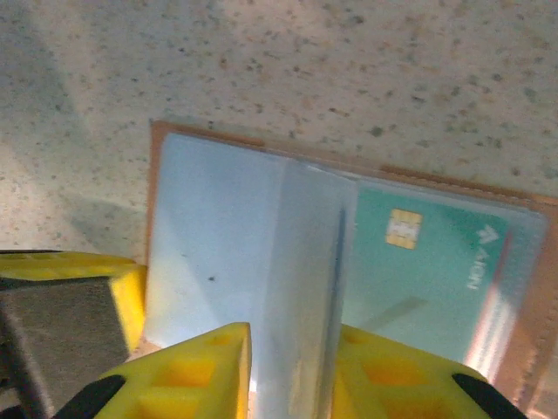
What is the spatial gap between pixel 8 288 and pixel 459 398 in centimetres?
12.6

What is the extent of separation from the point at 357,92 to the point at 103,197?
0.466 ft

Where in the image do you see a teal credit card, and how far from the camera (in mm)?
[437,261], 101 mm

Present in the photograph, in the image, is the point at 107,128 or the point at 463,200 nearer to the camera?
the point at 463,200

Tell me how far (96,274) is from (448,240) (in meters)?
0.13

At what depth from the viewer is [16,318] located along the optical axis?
0.11 meters

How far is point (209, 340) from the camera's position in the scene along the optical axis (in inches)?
3.11

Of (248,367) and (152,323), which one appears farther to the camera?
(152,323)

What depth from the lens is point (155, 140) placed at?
159 mm

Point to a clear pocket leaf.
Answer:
(305,261)

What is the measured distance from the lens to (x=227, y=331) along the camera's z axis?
0.272 feet

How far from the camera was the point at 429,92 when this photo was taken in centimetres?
10.4

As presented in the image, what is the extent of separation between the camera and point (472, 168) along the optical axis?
3.99 inches

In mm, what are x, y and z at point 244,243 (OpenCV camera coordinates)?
(-14, 12, 130)

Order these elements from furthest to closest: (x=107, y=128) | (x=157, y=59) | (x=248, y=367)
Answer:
(x=107, y=128) > (x=157, y=59) > (x=248, y=367)

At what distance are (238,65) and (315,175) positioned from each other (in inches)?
2.22

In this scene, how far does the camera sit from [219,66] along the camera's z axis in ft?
0.45

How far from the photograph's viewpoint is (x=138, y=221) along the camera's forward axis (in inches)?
6.75

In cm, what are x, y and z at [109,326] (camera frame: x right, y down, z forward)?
(-6.7, 4.5, 13.3)
